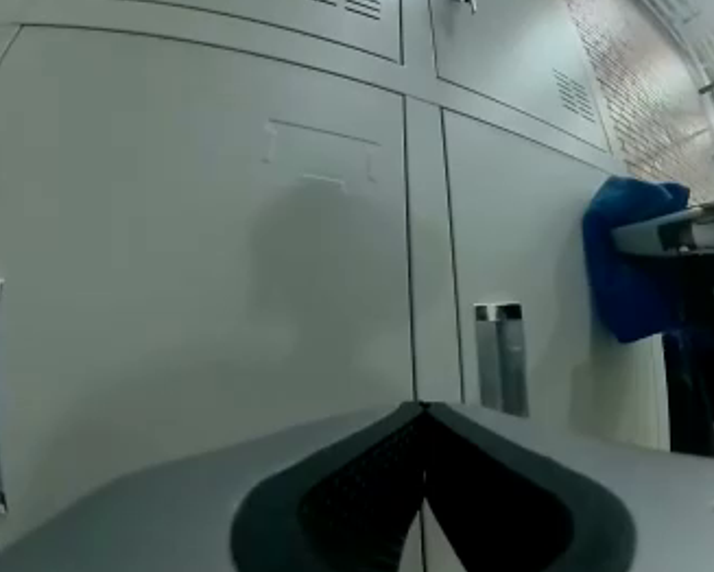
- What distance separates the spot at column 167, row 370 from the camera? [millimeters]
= 144
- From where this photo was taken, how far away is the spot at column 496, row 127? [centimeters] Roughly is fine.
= 24
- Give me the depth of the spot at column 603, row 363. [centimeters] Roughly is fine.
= 23
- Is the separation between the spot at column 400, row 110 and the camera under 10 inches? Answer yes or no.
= yes
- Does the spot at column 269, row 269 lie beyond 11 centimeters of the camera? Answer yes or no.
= yes
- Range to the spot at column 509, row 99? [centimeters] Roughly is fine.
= 25
